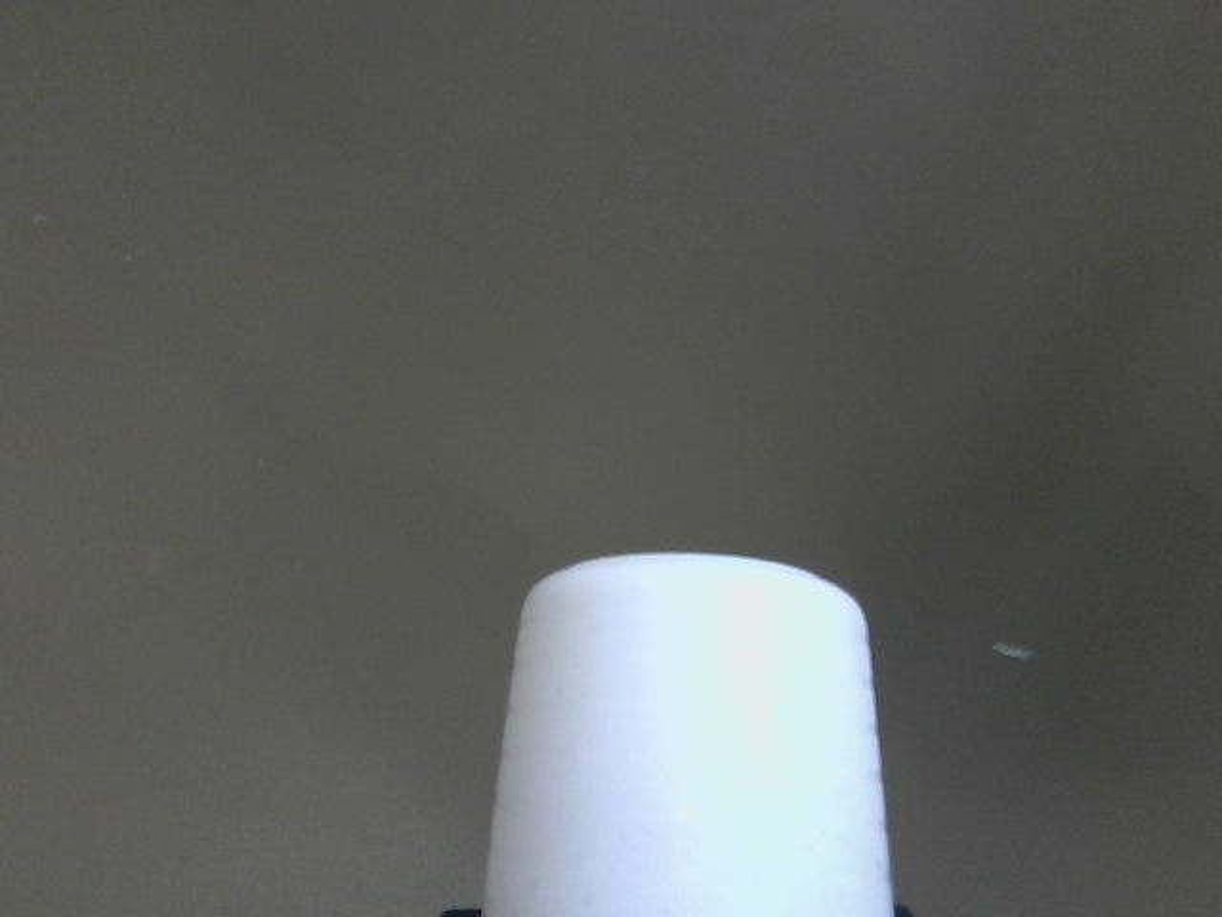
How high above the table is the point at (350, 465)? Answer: 0.000 meters
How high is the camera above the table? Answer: 0.209 meters
